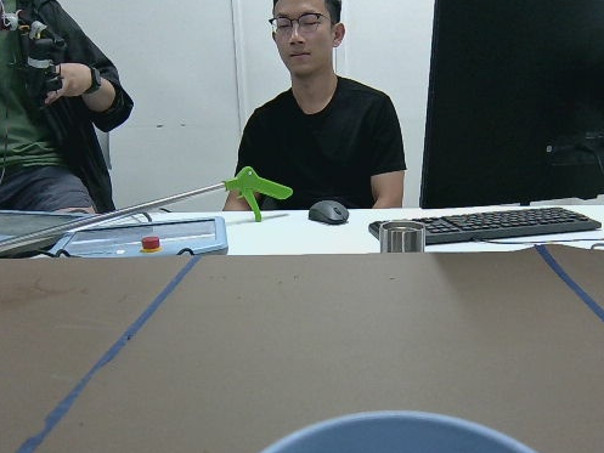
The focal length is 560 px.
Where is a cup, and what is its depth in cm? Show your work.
Pixel: (399, 235)
Opposite edges: (379, 236), (424, 236)
Size in pixels = 424 - 379 = 45 px
Physical size ≈ 5.5 cm
Depth = focal length * physical size / size in pixels = 560 * 5.5 / 45 = 68.4 cm
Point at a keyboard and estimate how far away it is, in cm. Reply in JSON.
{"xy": [537, 221], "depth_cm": 112.5}
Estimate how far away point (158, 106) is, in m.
2.447
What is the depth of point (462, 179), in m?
0.708
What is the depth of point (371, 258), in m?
0.647
